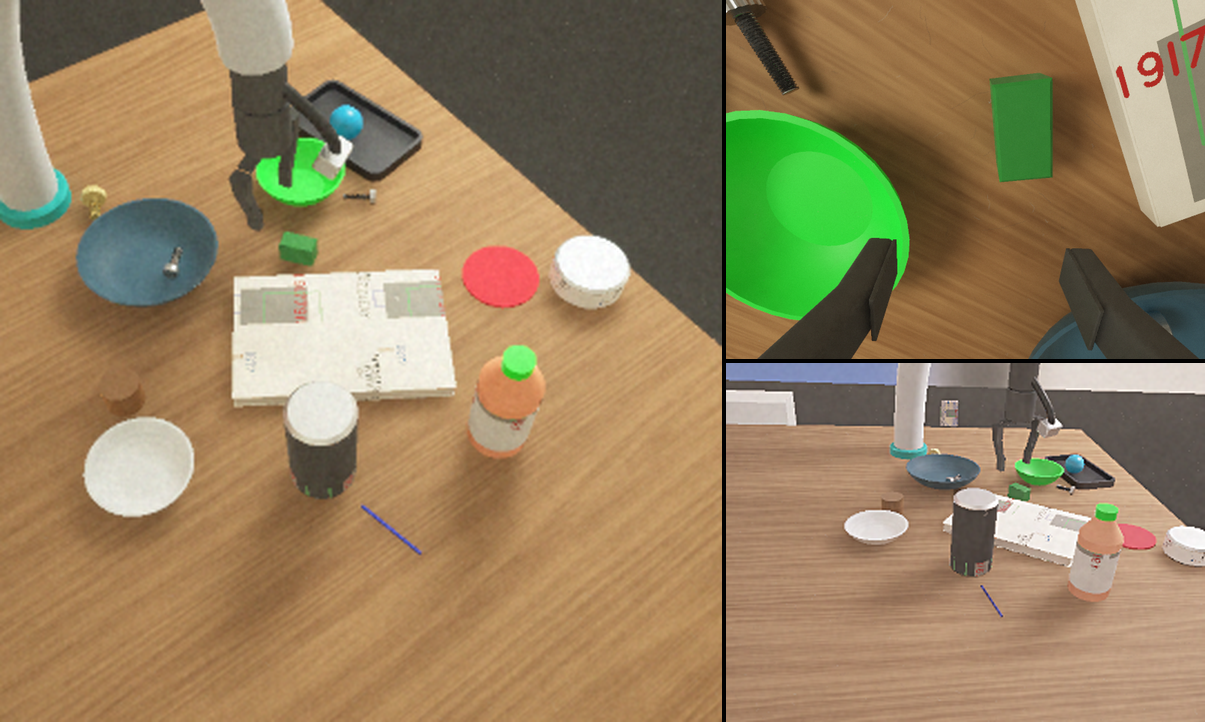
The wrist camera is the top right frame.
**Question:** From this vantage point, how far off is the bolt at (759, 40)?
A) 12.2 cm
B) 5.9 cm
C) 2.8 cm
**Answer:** A

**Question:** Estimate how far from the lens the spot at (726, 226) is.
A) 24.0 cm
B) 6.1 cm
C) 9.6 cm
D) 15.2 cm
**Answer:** D

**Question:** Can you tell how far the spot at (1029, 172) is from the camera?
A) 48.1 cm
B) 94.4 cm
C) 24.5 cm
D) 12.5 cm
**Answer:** D

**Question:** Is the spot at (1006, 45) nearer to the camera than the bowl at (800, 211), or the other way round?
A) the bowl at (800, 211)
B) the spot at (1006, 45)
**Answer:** B

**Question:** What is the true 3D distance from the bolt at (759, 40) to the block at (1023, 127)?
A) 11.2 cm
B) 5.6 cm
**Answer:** A

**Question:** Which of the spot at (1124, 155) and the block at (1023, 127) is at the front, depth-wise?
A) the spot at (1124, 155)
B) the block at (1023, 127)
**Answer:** B

